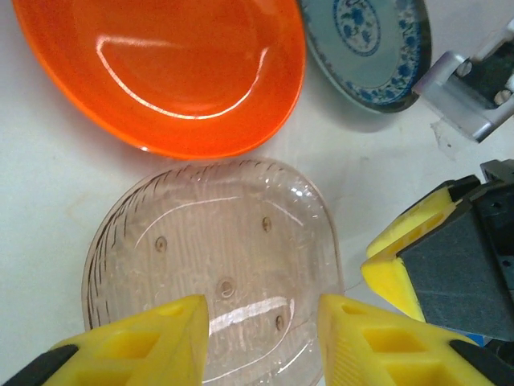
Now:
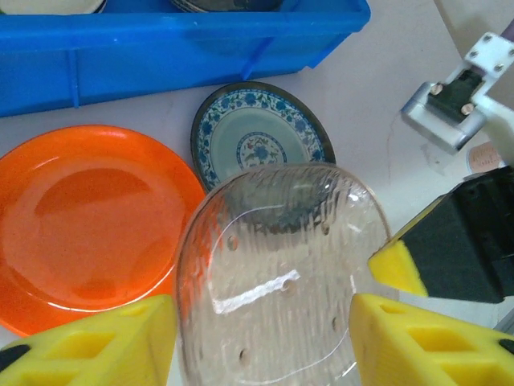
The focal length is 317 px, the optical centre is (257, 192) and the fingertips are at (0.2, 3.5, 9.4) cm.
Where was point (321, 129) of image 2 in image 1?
[424, 11]
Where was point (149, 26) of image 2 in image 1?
out of view
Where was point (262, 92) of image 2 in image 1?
out of view
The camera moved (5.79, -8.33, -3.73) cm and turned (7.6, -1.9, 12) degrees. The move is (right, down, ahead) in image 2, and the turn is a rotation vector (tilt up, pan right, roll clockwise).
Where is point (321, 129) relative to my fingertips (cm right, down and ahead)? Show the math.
In image 1: (424, 11)
Lens distortion: small
Corrected for the turn = (424, 11) rotated by (-7.6, 1.9, -12) degrees = (390, 31)
Shift in y = 31 − 129 = -98 px
Pixels from centre = 31 − 192 = -161 px
Depth = (focal length × move down − pixels from centre × move ahead) / shift = (317 × (-8.33) − (-161) × (-3.73)) / (-98) = (-2640.61 − 600.53) / (-98) = -3241.14 / (-98) = 33.1 cm
Right of the camera = (x − centre x) × depth / focal length = (321 − 257) × 33.1 / 317 = 6.7 cm
Down from the camera = (y − centre y) × depth / focal length = (129 − 192) × 33.1 / 317 = -6.6 cm
From the fingertips = (right, down, depth) − fingertips = (6.7, -6.6, 33.1) − (0.2, 3.5, 9.4) = (6.5, -10.1, 23.7) cm
Between the fingers? no
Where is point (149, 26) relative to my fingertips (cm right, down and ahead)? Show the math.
In image 1: out of view, so can't triangulate
Estimated depth ≈ 18.0 cm
Right of the camera ≈ -6.2 cm
Down from the camera ≈ -9.6 cm
From the fingertips = (right, down, depth) − fingertips = (-6.2, -9.6, 18.0) − (0.2, 3.5, 9.4) = (-6.4, -13.1, 8.6) cm
Between the fingers? no
